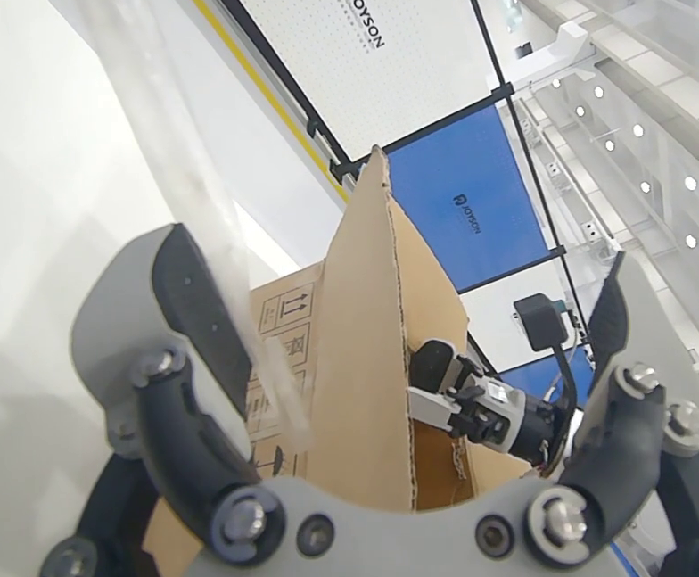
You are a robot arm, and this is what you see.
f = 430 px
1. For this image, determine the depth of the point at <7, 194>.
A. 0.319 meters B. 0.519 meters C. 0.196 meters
A. 0.319 meters
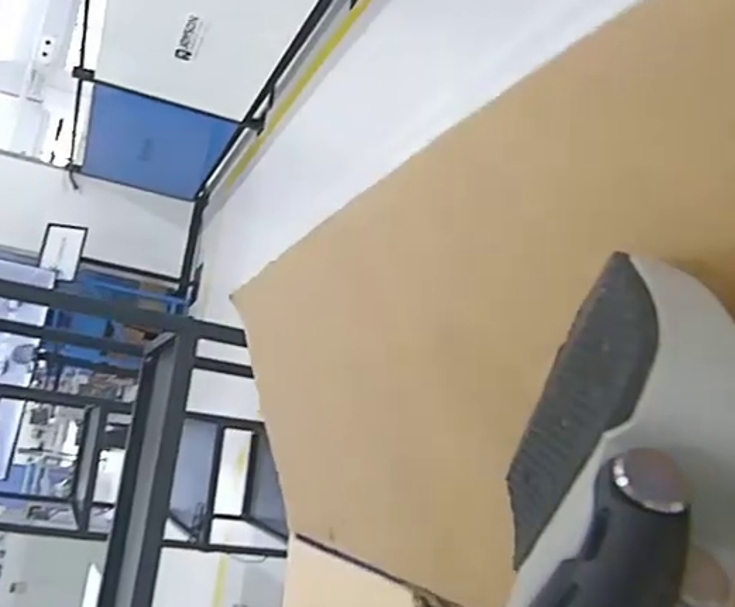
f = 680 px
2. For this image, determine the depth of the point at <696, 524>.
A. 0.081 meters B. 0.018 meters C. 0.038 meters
A. 0.081 meters
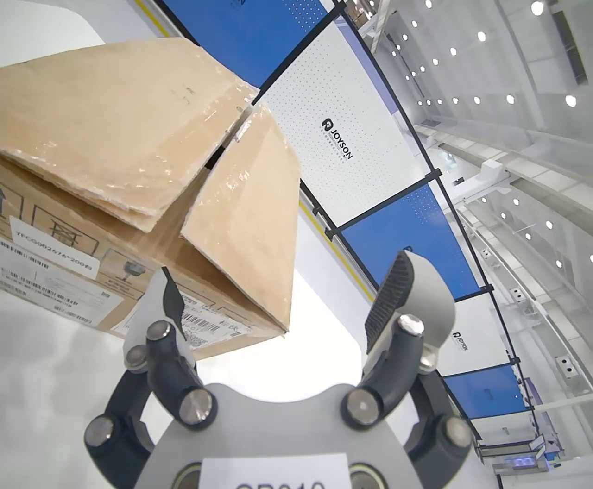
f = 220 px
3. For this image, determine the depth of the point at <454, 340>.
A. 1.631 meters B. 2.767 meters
B. 2.767 meters
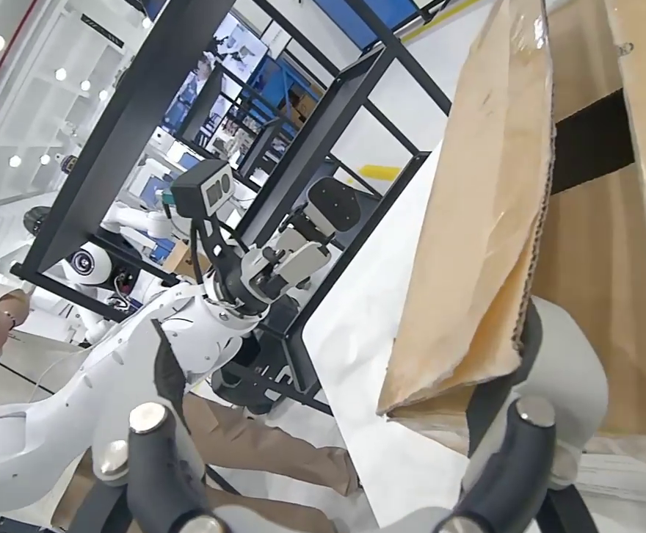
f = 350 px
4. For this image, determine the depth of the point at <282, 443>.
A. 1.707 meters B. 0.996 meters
B. 0.996 meters
